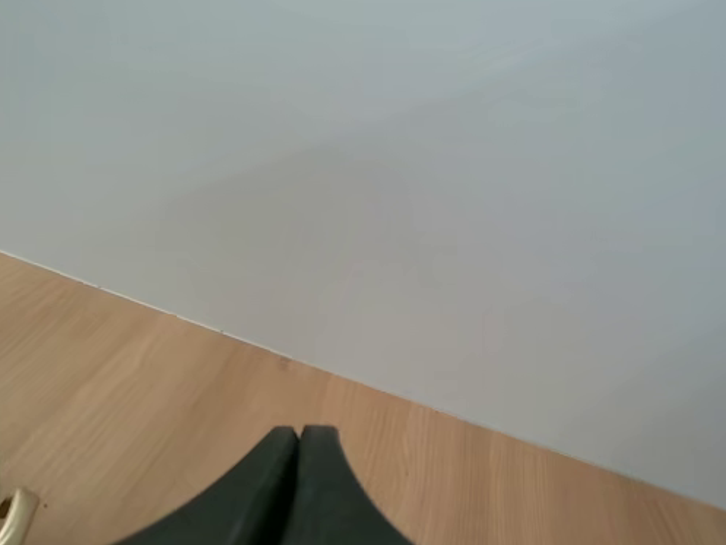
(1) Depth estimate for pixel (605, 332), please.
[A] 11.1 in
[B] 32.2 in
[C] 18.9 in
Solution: C
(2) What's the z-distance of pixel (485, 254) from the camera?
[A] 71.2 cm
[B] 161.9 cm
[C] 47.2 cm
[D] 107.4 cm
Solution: C
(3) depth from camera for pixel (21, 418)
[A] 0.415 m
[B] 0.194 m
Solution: A
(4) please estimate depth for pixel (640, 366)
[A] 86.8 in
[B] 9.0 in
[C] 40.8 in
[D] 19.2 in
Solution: D
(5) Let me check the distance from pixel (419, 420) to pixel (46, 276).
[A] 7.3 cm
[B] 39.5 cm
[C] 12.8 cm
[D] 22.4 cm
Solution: B
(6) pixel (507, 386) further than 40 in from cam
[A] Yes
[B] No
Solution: B
